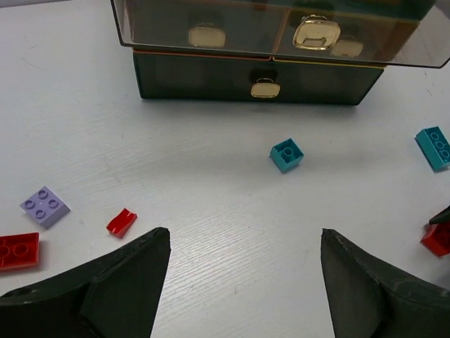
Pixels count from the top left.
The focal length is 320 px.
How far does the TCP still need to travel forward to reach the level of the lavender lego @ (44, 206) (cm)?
12.6
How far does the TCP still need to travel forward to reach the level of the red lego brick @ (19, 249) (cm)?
8.2
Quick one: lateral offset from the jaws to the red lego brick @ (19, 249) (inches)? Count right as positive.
-9.3
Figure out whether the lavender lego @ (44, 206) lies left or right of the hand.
left
